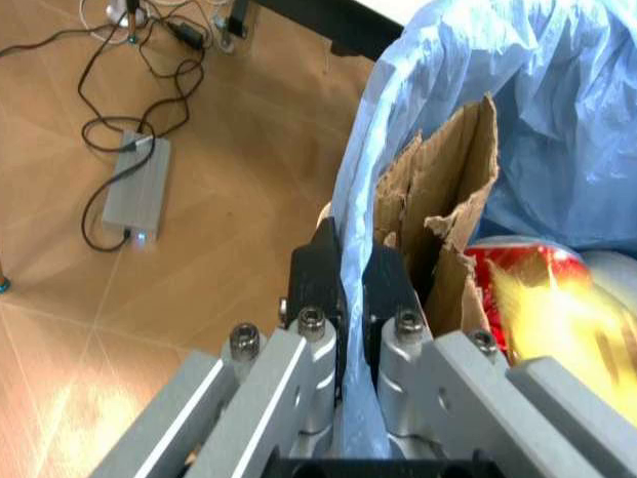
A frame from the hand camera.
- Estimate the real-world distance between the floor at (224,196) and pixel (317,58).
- approximately 76.6 cm
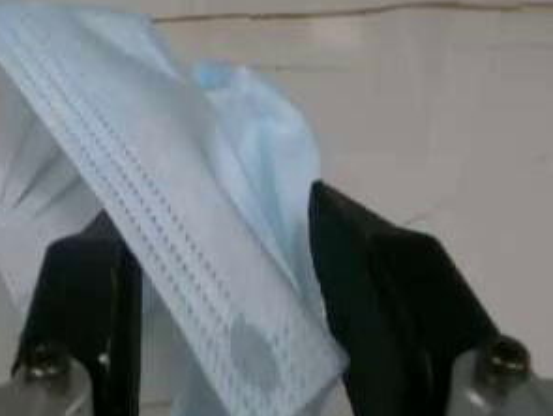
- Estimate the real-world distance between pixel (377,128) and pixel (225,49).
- approximately 6.6 cm
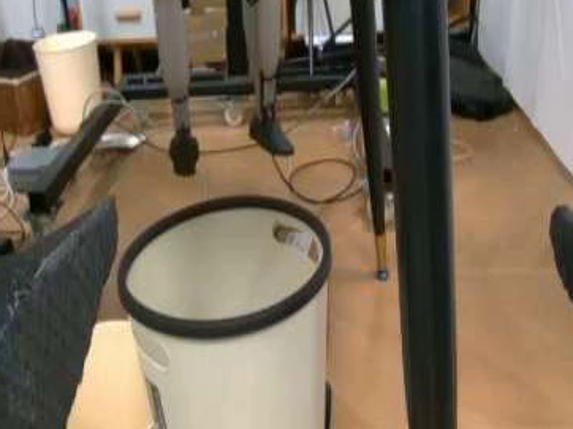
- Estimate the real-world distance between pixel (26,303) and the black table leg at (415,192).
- approximately 35.9 cm
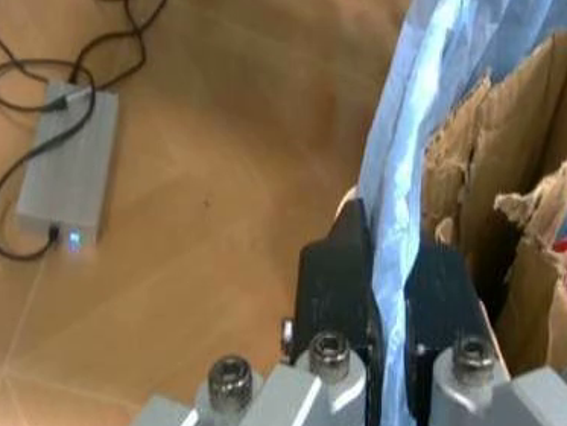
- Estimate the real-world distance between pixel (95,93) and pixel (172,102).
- approximately 17.0 cm
